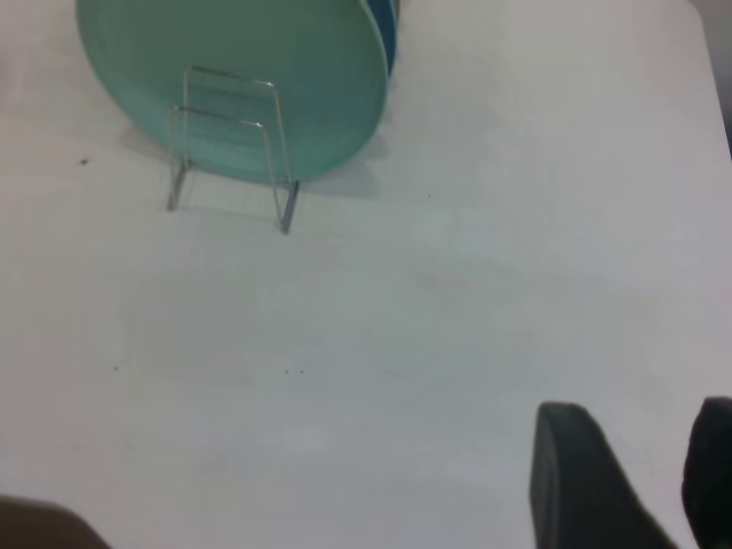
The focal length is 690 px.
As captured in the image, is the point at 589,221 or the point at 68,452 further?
the point at 589,221

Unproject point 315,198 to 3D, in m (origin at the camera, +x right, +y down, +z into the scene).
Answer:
(-0.034, -0.062, 0.525)

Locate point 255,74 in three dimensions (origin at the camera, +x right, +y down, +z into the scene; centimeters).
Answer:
(-7.0, -13.8, 47.0)

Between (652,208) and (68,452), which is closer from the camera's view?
(68,452)

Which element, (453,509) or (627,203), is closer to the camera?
(453,509)

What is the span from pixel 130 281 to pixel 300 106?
0.17 meters

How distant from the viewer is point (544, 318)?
0.49 m

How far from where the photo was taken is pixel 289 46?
449 millimetres

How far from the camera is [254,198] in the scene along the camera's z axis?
51.9 cm

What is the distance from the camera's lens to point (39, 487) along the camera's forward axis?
40.1 centimetres

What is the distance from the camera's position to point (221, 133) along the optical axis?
0.51 meters

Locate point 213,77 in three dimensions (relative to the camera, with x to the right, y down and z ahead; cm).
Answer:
(-10.0, -13.8, 47.6)

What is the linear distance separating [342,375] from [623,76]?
38.7 cm

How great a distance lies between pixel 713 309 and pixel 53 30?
1.858 ft

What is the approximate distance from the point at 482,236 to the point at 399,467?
7.40 inches

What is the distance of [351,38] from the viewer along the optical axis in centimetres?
43.2

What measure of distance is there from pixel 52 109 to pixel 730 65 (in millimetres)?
629

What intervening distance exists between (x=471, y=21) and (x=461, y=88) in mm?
89

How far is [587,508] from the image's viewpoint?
9.0 centimetres

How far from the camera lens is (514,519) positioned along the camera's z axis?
0.42 m

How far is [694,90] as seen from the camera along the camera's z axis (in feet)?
2.05
